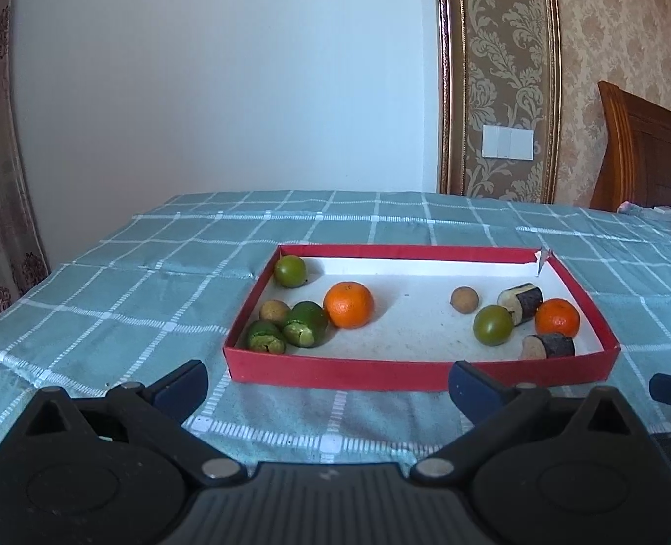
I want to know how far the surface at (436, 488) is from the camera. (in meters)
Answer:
0.055
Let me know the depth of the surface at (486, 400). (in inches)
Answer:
3.9
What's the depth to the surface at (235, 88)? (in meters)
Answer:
0.815
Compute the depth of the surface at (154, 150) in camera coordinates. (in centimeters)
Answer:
85.5
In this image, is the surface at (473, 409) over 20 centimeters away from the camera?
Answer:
No.
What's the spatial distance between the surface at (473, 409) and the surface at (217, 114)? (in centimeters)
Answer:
92.5
